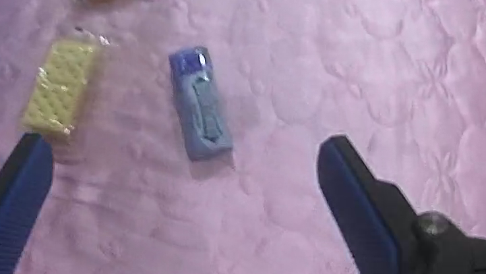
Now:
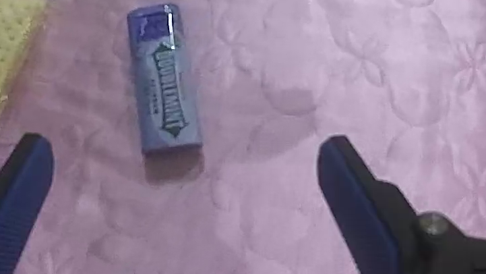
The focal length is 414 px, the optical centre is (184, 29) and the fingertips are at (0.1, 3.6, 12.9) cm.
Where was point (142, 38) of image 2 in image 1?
[183, 73]
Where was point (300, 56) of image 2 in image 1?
[300, 81]
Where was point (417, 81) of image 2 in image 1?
[388, 94]
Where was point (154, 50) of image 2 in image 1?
[193, 82]
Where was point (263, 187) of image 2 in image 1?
[279, 177]
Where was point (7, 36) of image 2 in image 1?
[71, 75]
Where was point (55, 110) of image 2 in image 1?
[115, 131]
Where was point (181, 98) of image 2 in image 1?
[216, 116]
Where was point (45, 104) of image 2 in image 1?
[106, 127]
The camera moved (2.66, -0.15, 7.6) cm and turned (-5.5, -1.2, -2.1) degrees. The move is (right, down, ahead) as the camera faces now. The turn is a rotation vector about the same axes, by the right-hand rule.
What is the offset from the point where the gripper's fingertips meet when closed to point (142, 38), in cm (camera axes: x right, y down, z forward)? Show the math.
In image 1: (183, 73)
Lens distortion: small
Without the rotation = (183, 73) rotated by (5.5, 1.2, 2.1) degrees = (191, 33)
Disparity in x = 191 - 142 = 49 px
Pixels from centre = 191 - 184 = 7 px
Depth = (focal length * move right - pixels from centre * move ahead) / disparity = (414 * 2.66 - 7 * 7.6) / 49 = (1101.24 - 53.2) / 49 = 1048.04 / 49 = 21.4 cm
Right of the camera = (x - centre x) * depth / focal length = (142 - 184) * 21.4 / 414 = -2.2 cm
Down from the camera = (y - centre y) * depth / focal length = (38 - 29) * 21.4 / 414 = 0.5 cm
From the fingertips = (right, down, depth) - fingertips = (-2.2, 0.5, 21.4) - (0.1, 3.6, 12.9) = (-2.3, -3.1, 8.5) cm
Would closing now pinch that exact spot? no
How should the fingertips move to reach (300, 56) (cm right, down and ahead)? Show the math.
In image 1: (300, 81)
Lens distortion: too large to triangulate
Depth ≈ 22.0 cm
Right of the camera ≈ 6.4 cm
Down from the camera ≈ 1.5 cm
From the fingertips = (right, down, depth) - fingertips = (6.4, 1.5, 22.0) - (0.1, 3.6, 12.9) = (6.3, -2.1, 9.1) cm
Would closing now pinch that exact spot? no
